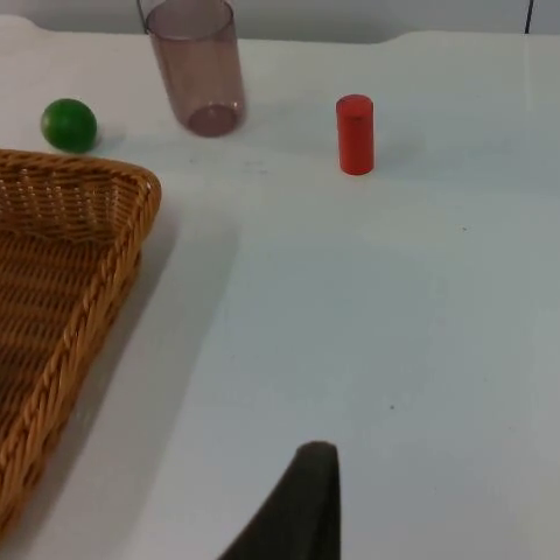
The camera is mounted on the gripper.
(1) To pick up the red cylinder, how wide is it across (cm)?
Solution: 3 cm.
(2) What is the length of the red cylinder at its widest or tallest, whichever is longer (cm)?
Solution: 6 cm.
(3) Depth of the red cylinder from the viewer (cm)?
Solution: 55 cm.
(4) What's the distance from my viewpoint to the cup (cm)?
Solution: 60 cm.
